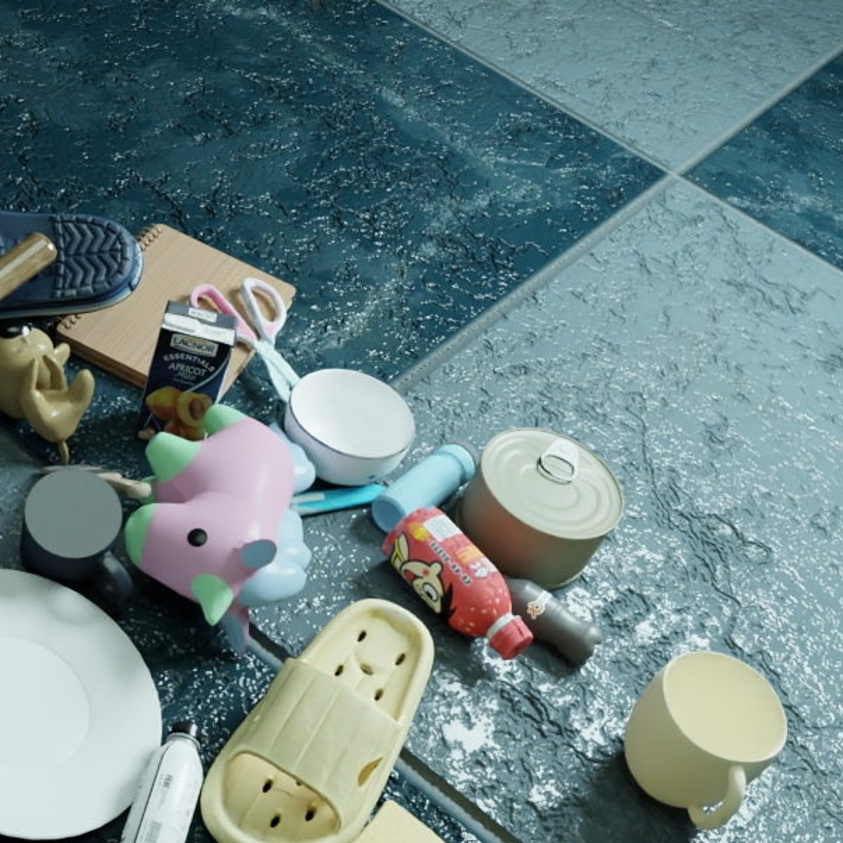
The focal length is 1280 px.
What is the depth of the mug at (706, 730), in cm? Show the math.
Opposite edges: (754, 669), (656, 800)
Physical span across the view ≈ 12.2 cm
Span in pixels = √((754 - 656)² + (800 - 669)²) = 164 px
Distance = focal length × physical span / span in pixels = 1280 × 12.2 / 164 = 95.2 cm
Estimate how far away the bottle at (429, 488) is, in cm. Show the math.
Opposite edges: (376, 525), (472, 453)
Physical span across the view ≈ 10.5 cm
Span in pixels = √((472 - 376)² + (525 - 453)²) = 120 px
Distance = focal length × physical span / span in pixels = 1280 × 10.5 / 120 = 112.0 cm
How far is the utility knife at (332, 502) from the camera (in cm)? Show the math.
Opposite edges: (290, 501), (385, 489)
Physical span across the view ≈ 8.3 cm
Span in pixels = √((385 - 290)² + (501 - 489)²) = 96 px
Distance = focal length × physical span / span in pixels = 1280 × 8.3 / 96 = 110.7 cm
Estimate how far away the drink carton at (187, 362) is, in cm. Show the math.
Opposite edges: (182, 302), (147, 439)
Physical span across the view ≈ 11.9 cm
Span in pixels = √((182 - 147)² + (439 - 302)²) = 141 px
Distance = focal length × physical span / span in pixels = 1280 × 11.9 / 141 = 108.0 cm
